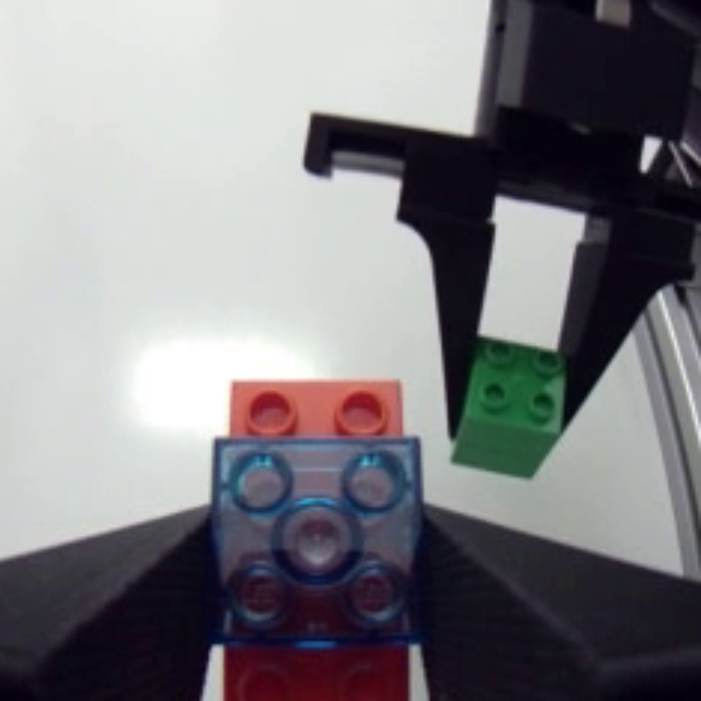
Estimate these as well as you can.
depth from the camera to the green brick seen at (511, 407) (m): 0.21
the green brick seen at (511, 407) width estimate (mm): 31
